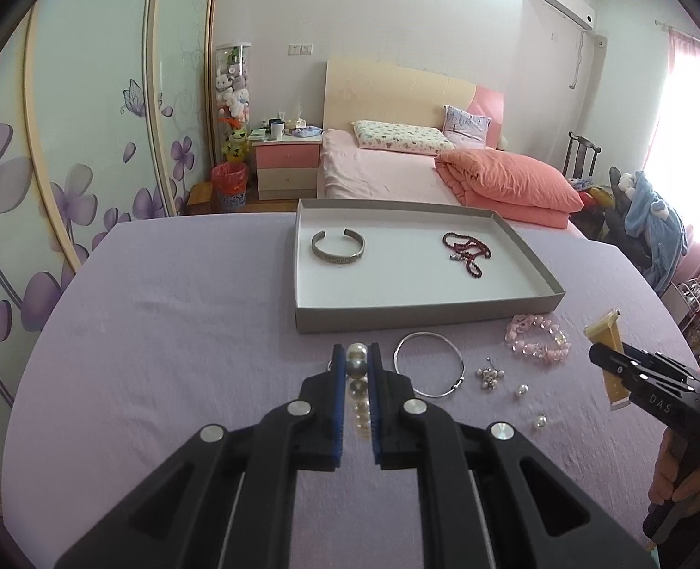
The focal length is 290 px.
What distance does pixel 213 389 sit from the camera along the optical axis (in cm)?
20.7

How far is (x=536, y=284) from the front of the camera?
33.6 cm

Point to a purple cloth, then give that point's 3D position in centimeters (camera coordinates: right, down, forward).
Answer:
(173, 306), at (-19.3, 2.3, 26.6)

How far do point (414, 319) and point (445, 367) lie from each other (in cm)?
5.5

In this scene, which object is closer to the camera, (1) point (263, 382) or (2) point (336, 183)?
(1) point (263, 382)

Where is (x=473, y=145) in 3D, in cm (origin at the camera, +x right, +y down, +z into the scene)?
(92.5, -104.9, 180.5)

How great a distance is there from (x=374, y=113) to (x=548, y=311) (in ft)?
6.585

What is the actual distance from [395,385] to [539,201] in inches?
54.43

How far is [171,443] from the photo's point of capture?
164 mm

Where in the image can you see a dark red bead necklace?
(466, 252)

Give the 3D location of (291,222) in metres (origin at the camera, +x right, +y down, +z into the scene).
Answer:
(-0.084, -0.089, 0.399)

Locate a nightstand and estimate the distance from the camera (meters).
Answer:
(288, 164), 1.784 meters

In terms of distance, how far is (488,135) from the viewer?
1.951 m

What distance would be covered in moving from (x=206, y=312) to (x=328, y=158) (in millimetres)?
1435

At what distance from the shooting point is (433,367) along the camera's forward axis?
9.61 inches

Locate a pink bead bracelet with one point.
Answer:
[538, 340]

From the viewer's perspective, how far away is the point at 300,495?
15.5 centimetres

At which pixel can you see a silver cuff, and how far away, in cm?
[338,248], 35.9 cm

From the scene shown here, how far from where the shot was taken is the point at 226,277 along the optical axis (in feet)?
1.001

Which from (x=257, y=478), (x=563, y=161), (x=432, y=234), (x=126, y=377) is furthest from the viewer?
(x=563, y=161)

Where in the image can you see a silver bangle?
(429, 363)

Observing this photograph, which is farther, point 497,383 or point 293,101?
point 293,101

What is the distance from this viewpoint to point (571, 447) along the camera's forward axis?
174 mm
